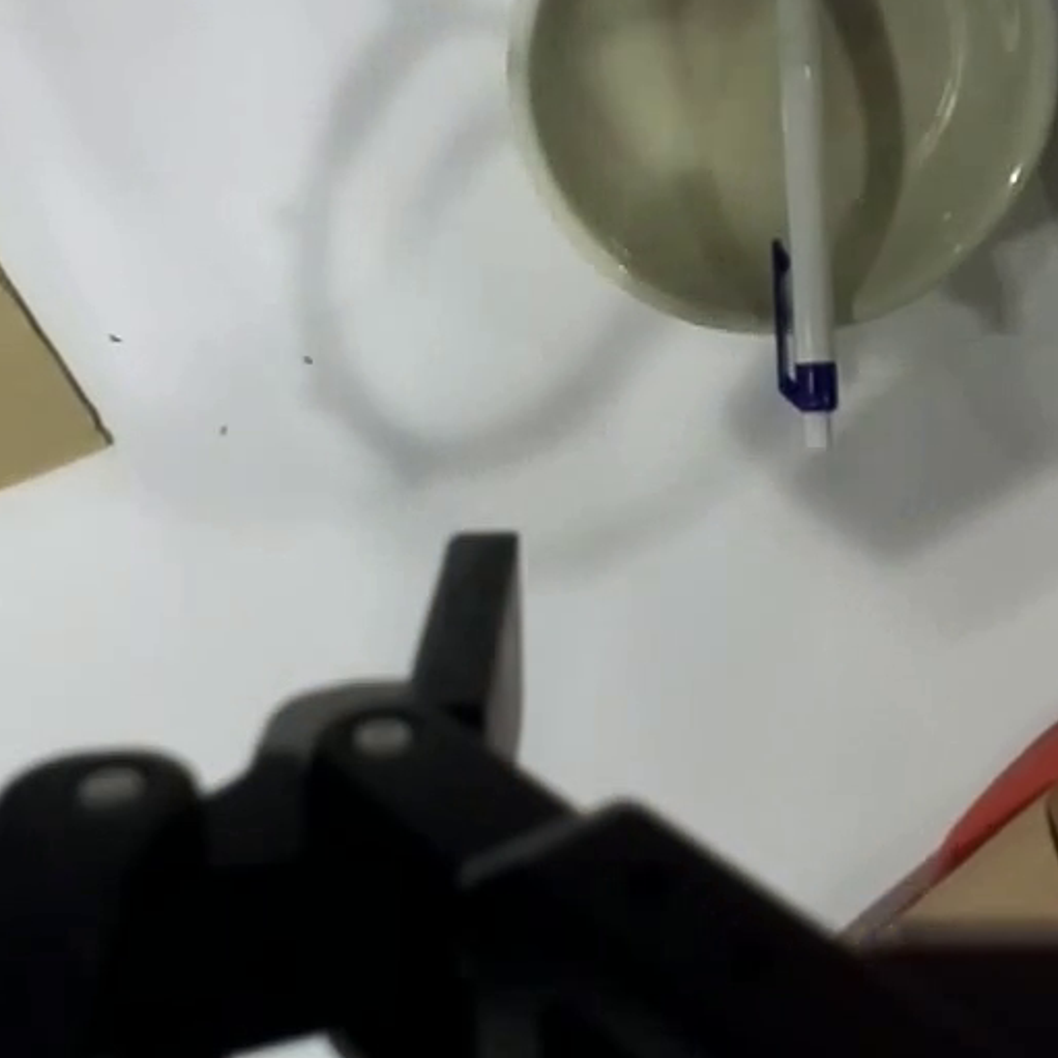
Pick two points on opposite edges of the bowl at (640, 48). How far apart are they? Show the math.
Real size: about 13.6 cm
Edges: (510, 82), (1056, 31)
Apparent size = sqrt((1056 - 510)^2 + (82 - 31)^2) = 548 px
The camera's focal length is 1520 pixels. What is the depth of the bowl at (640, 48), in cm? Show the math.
Distance from the camera = focal length * real size / apparent size = 1520 * 13.6 / 548 = 37.7 cm
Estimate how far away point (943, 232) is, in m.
0.396
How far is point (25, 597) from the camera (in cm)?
49.8
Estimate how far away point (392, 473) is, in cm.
48.1
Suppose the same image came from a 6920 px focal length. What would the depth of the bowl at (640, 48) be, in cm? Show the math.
Distance from the camera = focal length * real size / apparent size = 6920 * 13.6 / 548 = 171.7 cm
